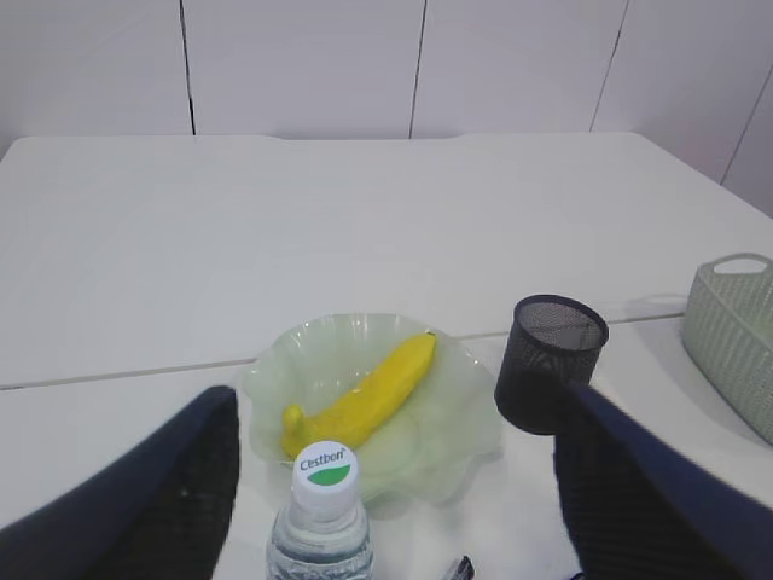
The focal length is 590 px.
Input: Is the fingertip distance to the bottle cap at pixel x=324, y=464 shorter than 4 inches?
Output: no
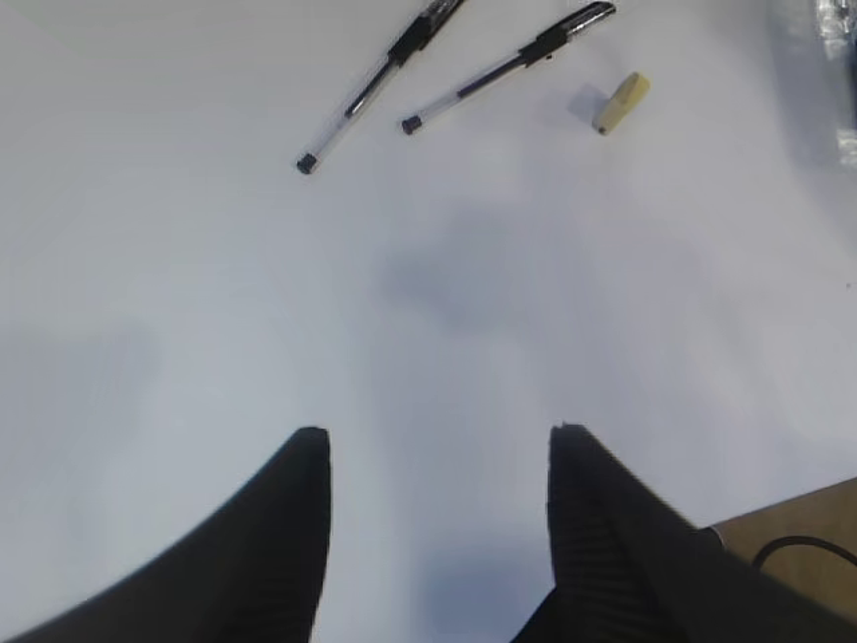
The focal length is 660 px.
Input: Is the fingertip distance to the pens at pixel x=382, y=79 shorter than 23 inches?
Output: yes
